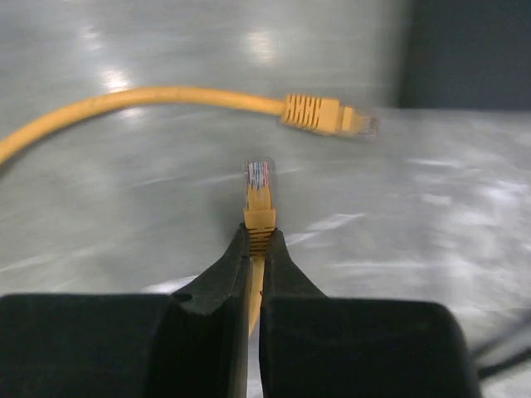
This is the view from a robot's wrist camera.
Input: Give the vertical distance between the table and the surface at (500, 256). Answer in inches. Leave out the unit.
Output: 0.0
